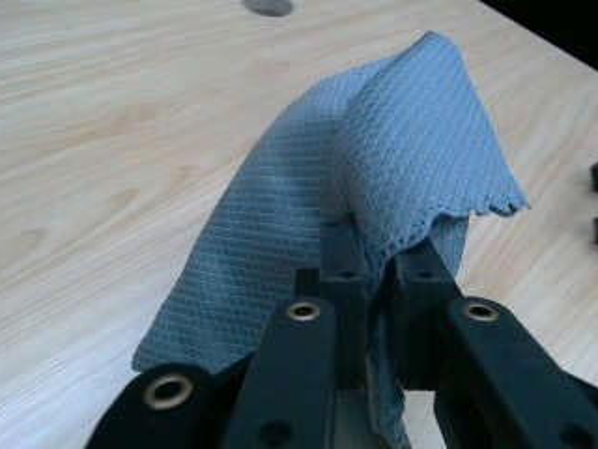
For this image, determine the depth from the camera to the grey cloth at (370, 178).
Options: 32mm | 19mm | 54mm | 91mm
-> 91mm
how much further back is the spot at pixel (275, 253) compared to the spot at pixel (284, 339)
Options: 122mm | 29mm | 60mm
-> 60mm
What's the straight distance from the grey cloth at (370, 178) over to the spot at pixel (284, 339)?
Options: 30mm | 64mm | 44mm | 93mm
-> 44mm
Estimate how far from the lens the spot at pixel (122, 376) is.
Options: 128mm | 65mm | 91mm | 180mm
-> 180mm
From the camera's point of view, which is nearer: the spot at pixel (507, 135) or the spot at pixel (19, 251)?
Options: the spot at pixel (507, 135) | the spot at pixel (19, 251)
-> the spot at pixel (19, 251)
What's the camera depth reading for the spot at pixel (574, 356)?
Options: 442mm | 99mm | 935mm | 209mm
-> 209mm
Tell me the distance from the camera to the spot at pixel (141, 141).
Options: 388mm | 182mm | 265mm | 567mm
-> 265mm
